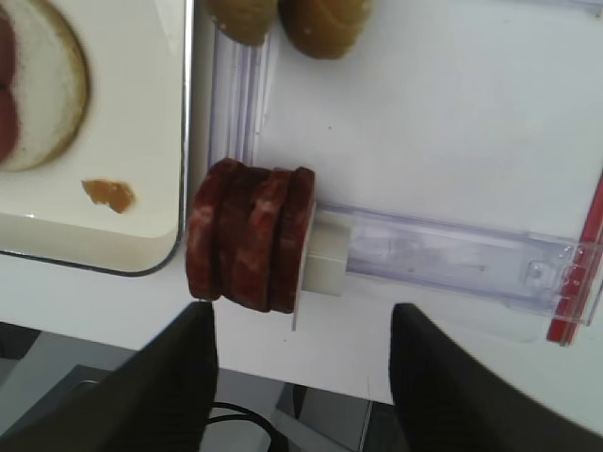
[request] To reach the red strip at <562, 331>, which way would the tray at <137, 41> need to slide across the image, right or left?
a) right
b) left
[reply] a
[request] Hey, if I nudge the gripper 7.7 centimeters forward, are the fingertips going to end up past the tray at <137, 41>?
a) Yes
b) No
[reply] b
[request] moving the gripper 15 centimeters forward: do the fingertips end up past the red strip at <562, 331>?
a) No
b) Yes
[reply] b
